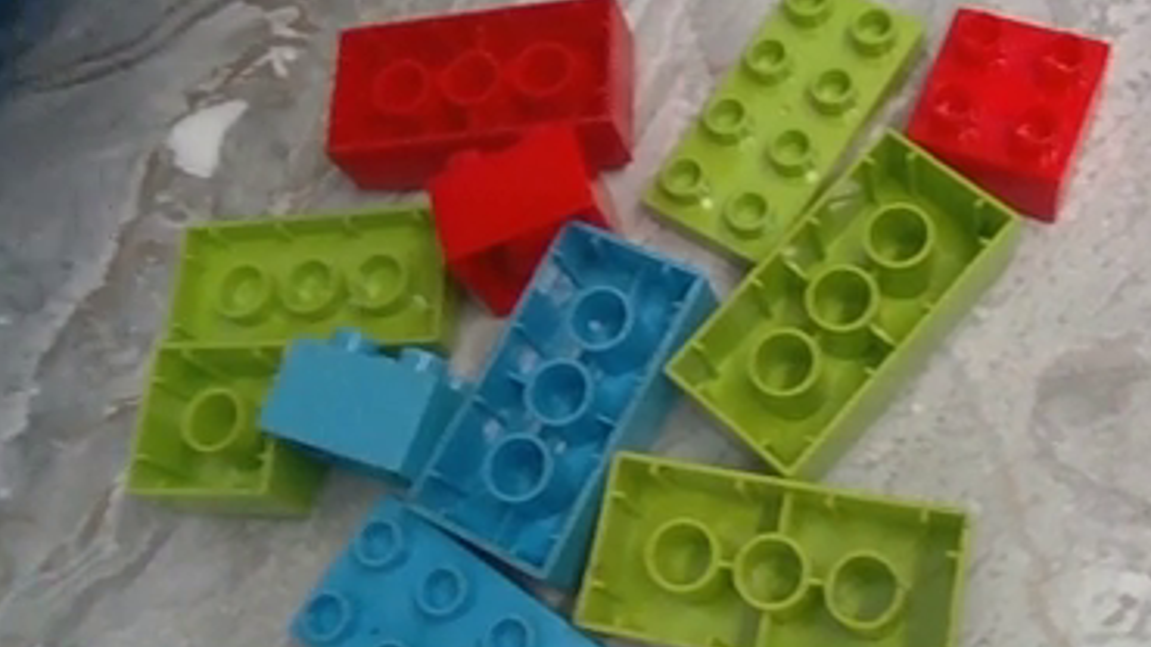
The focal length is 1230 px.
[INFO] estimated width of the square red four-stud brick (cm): 3.2
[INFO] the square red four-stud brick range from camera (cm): 23.4
